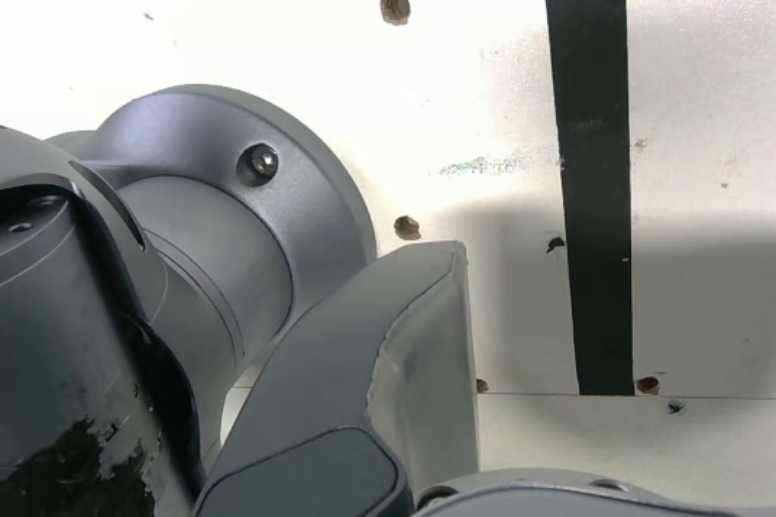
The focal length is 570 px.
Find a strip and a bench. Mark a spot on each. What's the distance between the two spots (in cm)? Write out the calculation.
Strip: at (594, 168), depth ≈ 16.7 cm
Bench: at (752, 126), depth ≈ 15.2 cm
Offset across the image ≈ 4.0 cm
Depth offset = 16.7 − 15.2 = 1.5 cm
Distance = √(offset across the image² + depth offset²) = √(4.0² + 1.5²) = 4.3 cm
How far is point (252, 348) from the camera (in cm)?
17.0
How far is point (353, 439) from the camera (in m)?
0.072
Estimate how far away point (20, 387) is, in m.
0.095
